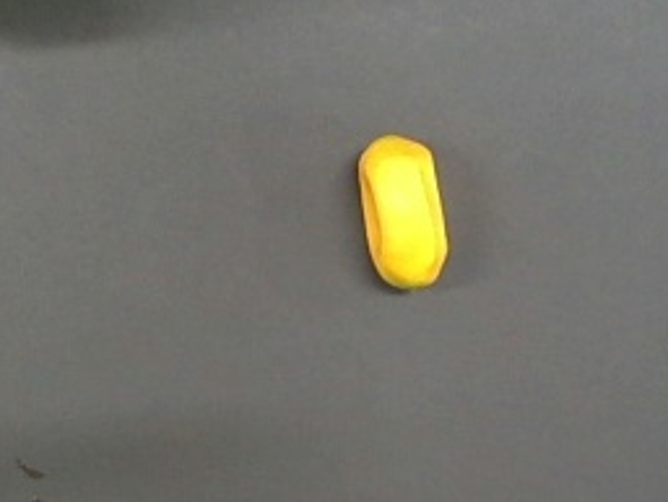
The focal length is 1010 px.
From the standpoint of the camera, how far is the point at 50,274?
1.904 feet

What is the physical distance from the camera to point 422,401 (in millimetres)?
589

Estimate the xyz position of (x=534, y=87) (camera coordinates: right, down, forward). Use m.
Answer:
(0.111, -0.090, 0.569)

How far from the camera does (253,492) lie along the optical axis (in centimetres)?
59.6

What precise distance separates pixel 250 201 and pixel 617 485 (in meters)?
0.278

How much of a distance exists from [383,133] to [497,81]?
0.228 feet

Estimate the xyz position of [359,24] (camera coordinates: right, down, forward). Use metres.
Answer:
(0.014, -0.123, 0.565)

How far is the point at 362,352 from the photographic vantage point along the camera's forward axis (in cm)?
58.6

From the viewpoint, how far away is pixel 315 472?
23.40 inches

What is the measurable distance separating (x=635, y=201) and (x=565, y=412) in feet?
0.424

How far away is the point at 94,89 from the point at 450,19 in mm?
200

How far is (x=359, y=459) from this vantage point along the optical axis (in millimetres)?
593

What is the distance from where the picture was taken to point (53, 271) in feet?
1.904

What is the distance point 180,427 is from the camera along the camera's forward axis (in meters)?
0.591

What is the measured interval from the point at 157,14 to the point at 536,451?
1.090 feet

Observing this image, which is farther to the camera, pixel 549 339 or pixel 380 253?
pixel 549 339

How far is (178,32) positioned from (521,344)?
262mm

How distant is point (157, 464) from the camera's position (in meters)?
0.594

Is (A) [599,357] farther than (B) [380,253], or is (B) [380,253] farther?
(A) [599,357]

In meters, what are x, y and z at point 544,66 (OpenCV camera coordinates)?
(0.117, -0.101, 0.568)
